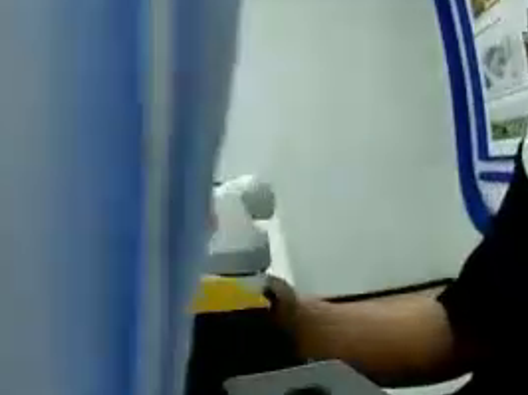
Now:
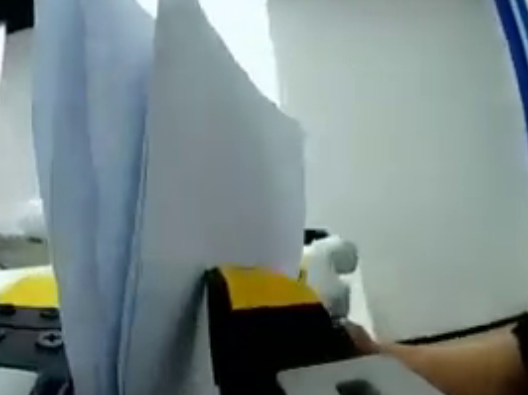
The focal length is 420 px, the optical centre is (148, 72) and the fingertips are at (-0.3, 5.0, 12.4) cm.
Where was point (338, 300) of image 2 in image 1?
[257, 251]
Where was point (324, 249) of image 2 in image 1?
[235, 190]
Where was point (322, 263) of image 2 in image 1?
[233, 206]
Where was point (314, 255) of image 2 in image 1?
[225, 197]
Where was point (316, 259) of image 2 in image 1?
[227, 202]
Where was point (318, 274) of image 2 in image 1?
[229, 219]
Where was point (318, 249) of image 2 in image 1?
[229, 190]
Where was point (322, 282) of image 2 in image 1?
[235, 227]
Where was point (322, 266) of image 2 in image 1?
[234, 211]
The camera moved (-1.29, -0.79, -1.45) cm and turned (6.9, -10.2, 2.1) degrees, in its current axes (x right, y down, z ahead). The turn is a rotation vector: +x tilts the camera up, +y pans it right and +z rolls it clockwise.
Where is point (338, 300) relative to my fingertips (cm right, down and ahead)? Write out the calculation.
Same point in image 1: (257, 251)
Lens distortion: too large to triangulate
Depth by eye: about 27.2 cm
Right of the camera: about 15.1 cm
Down from the camera: about 18.1 cm
Offset = (right, down, depth) - fingertips = (15.1, 18.1, 27.2) - (-0.3, 5.0, 12.4) = (15.4, 13.1, 14.8) cm
Would the fingertips close on that exact spot? no
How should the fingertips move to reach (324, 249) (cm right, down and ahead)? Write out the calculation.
Same point in image 1: (235, 190)
Lens distortion: too large to triangulate
Depth by eye: about 29.4 cm
Right of the camera: about 14.1 cm
Down from the camera: about 14.2 cm
Offset = (right, down, depth) - fingertips = (14.1, 14.2, 29.4) - (-0.3, 5.0, 12.4) = (14.4, 9.2, 17.0) cm
Would the fingertips close on that exact spot? no
